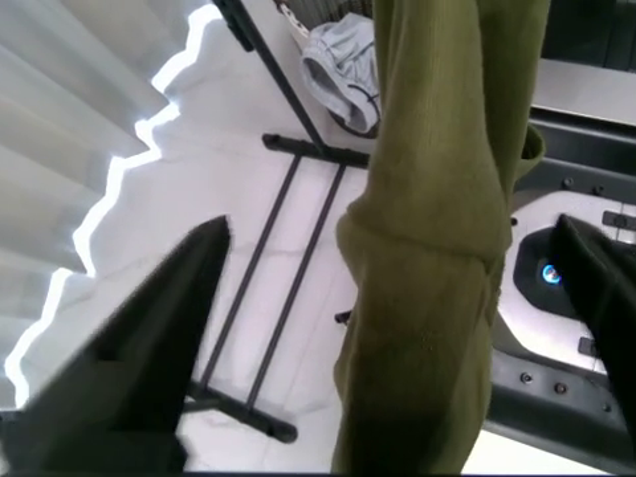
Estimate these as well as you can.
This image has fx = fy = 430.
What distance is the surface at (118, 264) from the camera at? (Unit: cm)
About 136 cm
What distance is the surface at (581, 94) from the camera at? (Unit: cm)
About 35 cm
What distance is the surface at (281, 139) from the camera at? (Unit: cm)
About 128 cm
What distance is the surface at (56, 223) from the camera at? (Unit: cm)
About 137 cm
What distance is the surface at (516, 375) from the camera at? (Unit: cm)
About 32 cm
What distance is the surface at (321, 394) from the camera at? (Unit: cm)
About 104 cm
